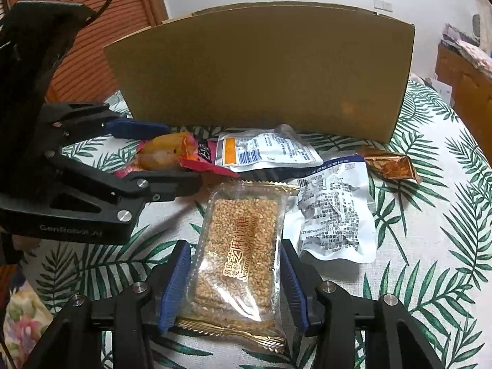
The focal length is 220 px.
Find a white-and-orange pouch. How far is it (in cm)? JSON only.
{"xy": [266, 149], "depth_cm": 16.5}
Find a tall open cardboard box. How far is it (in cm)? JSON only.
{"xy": [266, 71], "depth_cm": 16.6}
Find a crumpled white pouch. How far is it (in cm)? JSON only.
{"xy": [334, 217], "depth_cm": 11.9}
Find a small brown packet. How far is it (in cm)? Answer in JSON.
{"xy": [392, 165], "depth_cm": 14.2}
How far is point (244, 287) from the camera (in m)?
0.101
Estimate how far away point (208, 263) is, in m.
0.112
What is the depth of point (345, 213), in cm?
11.7
